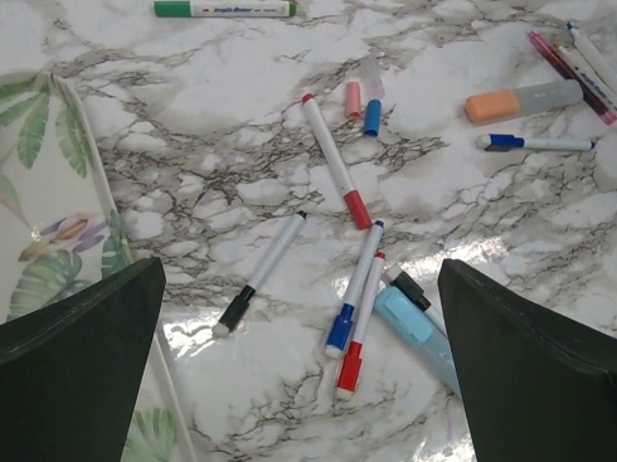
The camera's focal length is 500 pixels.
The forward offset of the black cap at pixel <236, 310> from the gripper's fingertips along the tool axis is 8.8 centimetres.
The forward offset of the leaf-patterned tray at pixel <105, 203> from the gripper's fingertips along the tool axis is 15.3 centimetres.
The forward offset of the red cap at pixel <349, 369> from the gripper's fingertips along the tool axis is 5.5 centimetres.
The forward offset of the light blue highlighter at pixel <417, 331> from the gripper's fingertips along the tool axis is 8.0 centimetres.
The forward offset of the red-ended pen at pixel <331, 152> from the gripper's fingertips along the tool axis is 21.1 centimetres.
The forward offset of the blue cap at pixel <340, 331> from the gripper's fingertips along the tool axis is 7.9 centimetres.
